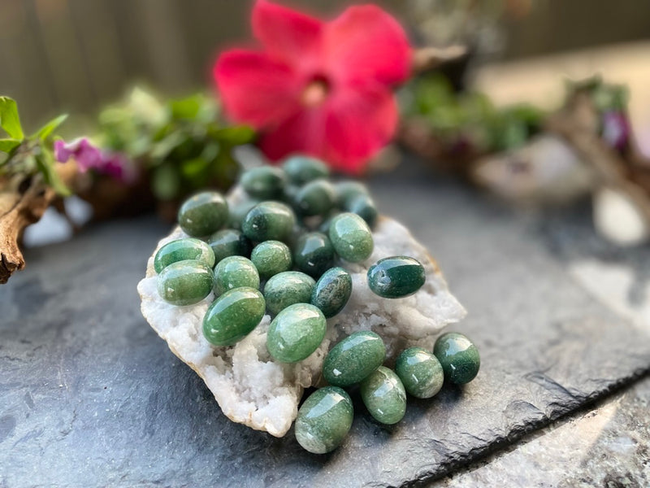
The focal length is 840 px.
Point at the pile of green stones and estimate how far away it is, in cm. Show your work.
Position in the image: (305, 290)
Edge pixels: (200, 193), (431, 395)
Span in pixels = √((431 − 200)² + (395 − 193)²) = 307 px
Actual span ≈ 11.1 cm
Distance from the camera = focal length × actual span / span in pixels = 840 × 11.1 / 307 = 30.4 cm
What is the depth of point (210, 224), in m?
0.33
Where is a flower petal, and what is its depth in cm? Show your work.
Position in the image: (367, 46)
Edge pixels: (326, 28), (410, 65)
Span in pixels = √((410 − 326)² + (65 − 28)²) = 92 px
Actual span ≈ 4.6 cm
Distance from the camera = focal length × actual span / span in pixels = 840 × 4.6 / 92 = 42.0 cm
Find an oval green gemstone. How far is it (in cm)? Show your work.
Position in the image: (324, 420)
Edge pixels: (308, 450), (340, 389)
Span in pixels = √((340 − 308)² + (450 − 389)²) = 69 px
Actual span ≈ 2.4 cm
Distance from the camera = focal length × actual span / span in pixels = 840 × 2.4 / 69 = 29.2 cm
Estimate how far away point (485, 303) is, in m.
0.38
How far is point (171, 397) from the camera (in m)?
0.31
